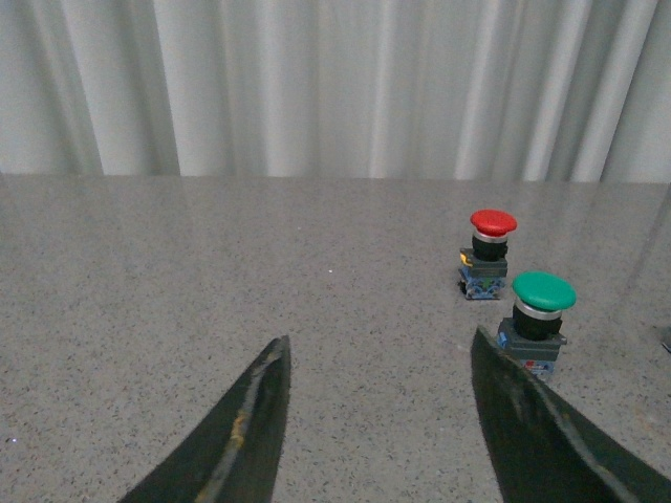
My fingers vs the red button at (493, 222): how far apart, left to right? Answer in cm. right by 12.4 cm
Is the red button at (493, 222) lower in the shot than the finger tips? no
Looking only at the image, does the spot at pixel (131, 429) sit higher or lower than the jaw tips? lower
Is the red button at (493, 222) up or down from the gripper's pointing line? down
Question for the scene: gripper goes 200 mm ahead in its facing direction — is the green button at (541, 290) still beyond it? no
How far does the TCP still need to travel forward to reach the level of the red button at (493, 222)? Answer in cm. 24.1 cm
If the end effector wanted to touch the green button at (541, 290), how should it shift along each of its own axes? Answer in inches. right by 4.8 in, down by 3.2 in, forward by 5.5 in
